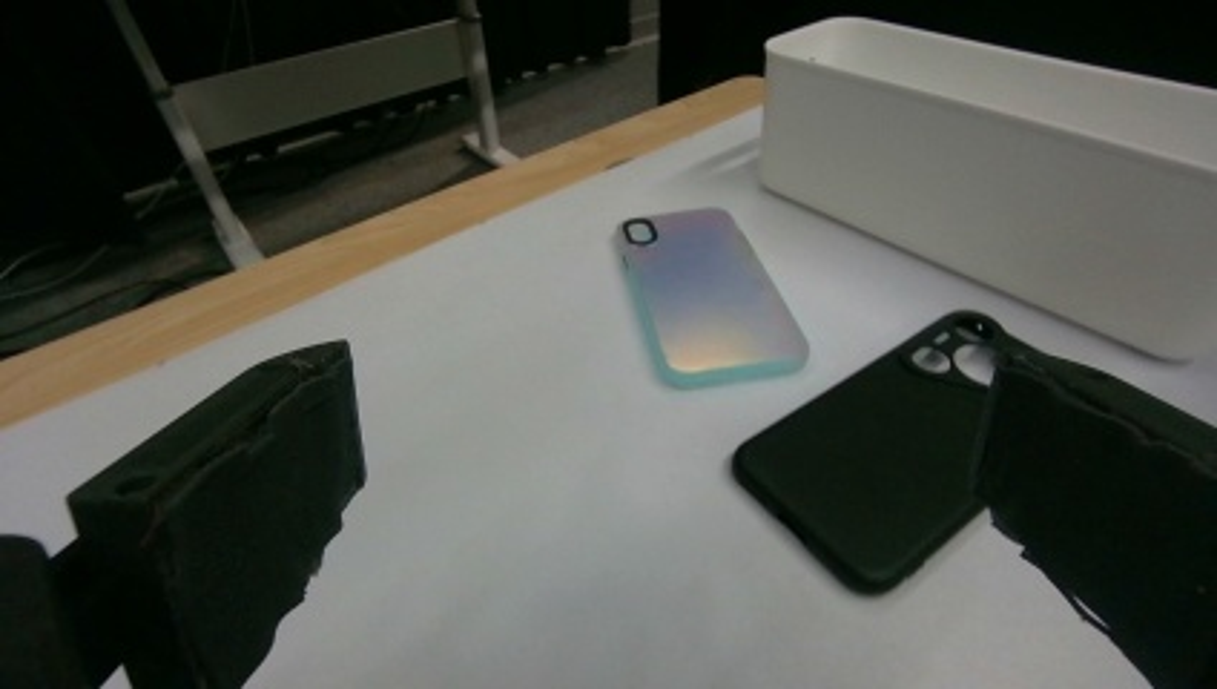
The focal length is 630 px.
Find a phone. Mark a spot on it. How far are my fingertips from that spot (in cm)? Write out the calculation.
Where the fingertips would meet: at (664, 356), depth ≈ 11.2 cm
Phone: at (721, 325), depth ≈ 31.5 cm
Ahead = object depth - fingertip depth = 31.5 - 11.2 = 20.3 cm
Right of the fingertips ≈ 4.7 cm
Down from the fingertips ≈ -1.2 cm
Straight-line distance = √(ahead² + right² + down²) = √(20.3² + 4.7² + (-1.2)²) = 20.9 cm
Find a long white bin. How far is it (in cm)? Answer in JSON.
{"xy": [1020, 162], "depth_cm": 29.9}
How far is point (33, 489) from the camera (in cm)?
26.3
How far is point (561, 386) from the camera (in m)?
0.301
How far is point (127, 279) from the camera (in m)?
1.490
